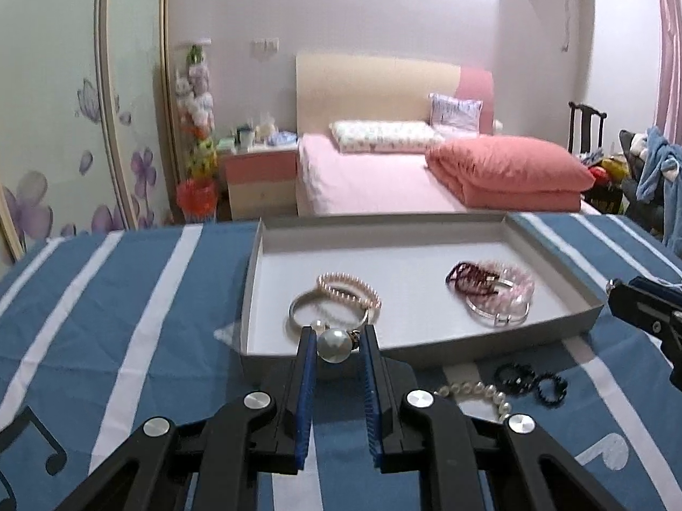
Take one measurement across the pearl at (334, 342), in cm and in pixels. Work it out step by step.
True size ≈ 1.4 cm
Opposite edges: (334, 328), (334, 363)
Size in the image = 363 - 328 = 35 px
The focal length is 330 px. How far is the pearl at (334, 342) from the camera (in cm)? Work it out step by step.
Depth = focal length * true size / size in the image = 330 * 1.4 / 35 = 13.2 cm
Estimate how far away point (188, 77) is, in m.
1.673
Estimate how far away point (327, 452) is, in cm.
18.0
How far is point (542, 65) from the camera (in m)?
2.145
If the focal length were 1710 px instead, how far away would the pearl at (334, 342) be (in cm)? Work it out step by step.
Depth = focal length * true size / size in the image = 1710 * 1.4 / 35 = 68.4 cm
